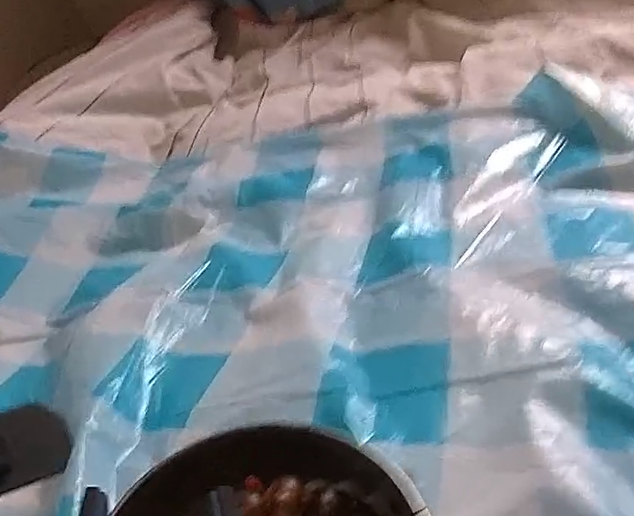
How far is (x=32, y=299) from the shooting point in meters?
0.384

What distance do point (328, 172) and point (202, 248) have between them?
0.397 feet

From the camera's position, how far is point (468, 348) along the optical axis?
23.2 centimetres

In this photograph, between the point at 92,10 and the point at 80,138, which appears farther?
the point at 92,10

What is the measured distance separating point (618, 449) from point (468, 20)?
0.701 m

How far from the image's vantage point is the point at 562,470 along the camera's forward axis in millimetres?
172

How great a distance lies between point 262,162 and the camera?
0.476 meters

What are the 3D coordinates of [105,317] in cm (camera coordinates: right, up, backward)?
(-12.5, -3.4, -31.1)

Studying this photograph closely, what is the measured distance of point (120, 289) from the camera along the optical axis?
1.132 ft

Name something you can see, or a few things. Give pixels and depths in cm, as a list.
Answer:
- amber beads (283, 498): 15.2 cm

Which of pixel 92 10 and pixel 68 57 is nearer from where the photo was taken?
pixel 68 57

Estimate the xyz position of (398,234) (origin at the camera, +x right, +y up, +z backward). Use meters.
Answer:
(0.049, 0.015, -0.335)

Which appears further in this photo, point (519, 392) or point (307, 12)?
point (307, 12)

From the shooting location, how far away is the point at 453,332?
243 millimetres

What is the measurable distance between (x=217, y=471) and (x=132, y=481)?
0.217 feet

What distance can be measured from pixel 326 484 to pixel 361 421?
2.06 inches

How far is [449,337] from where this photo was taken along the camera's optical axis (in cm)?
24.1

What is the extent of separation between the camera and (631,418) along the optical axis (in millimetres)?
181
